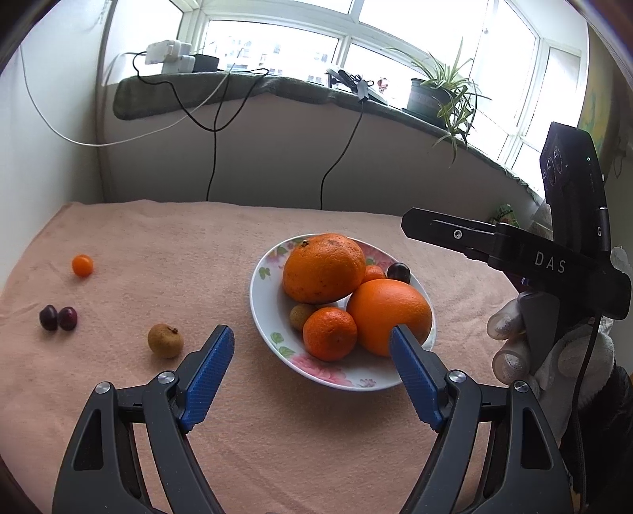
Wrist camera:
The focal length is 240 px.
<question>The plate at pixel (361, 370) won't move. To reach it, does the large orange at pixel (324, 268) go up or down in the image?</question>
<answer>down</answer>
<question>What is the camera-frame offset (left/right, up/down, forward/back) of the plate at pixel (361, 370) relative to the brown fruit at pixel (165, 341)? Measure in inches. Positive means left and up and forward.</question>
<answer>-5.8, -1.0, 0.9</answer>
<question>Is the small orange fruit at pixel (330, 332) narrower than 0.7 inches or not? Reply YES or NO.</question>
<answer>NO.</answer>
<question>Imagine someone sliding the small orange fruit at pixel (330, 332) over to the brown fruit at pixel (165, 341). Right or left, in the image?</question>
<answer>left</answer>
